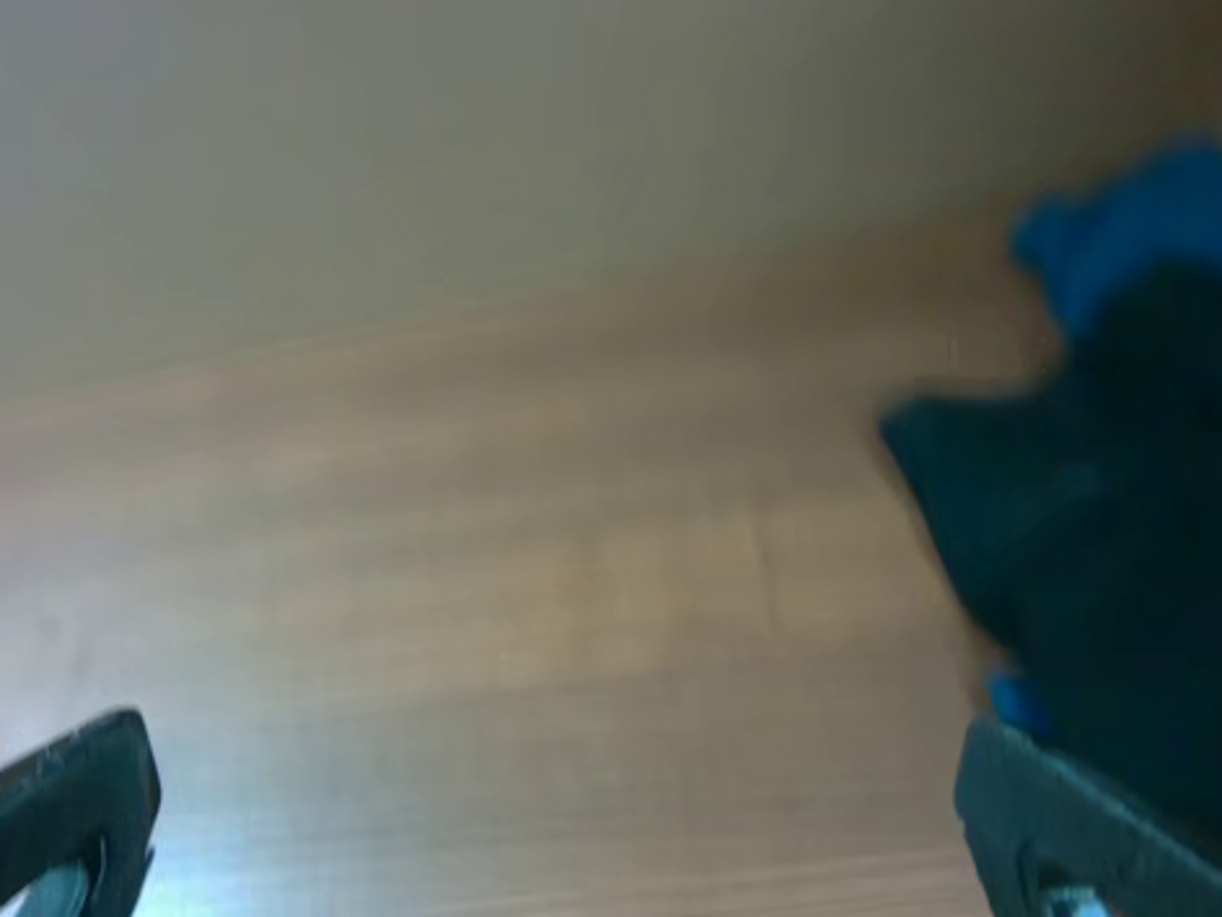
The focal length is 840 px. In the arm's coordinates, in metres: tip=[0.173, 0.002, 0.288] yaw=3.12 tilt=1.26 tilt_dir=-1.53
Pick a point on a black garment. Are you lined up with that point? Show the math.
Black garment: pixel (1179, 581)
Where the gripper would land, going straight down: below the picture
Gap right in the picture ~ 0.225 m
Gap up in the picture ~ 0.190 m
Picture right, in the arm's axes = (cos(yaw), sin(yaw)) = (cos(3.12), sin(3.12)) = (-1.000, 0.022)
Picture up, in the arm's axes = (-sin(yaw), cos(yaw)) = (-0.022, -1.000)
Move = gap right * picture right + gap up * picture up = 0.225 * (-1.000, 0.022) + 0.190 * (-0.022, -1.000) = (-0.229, -0.185) m
Goal = tip + move = (0.173, 0.002) + (-0.229, -0.185) = (-0.056, -0.183) m
Length of the move = sqrt((-0.229)**2 + (-0.185)**2) = 0.294 m
Lined up (within 0.02 m)? 0.294 >= 0.02, so no
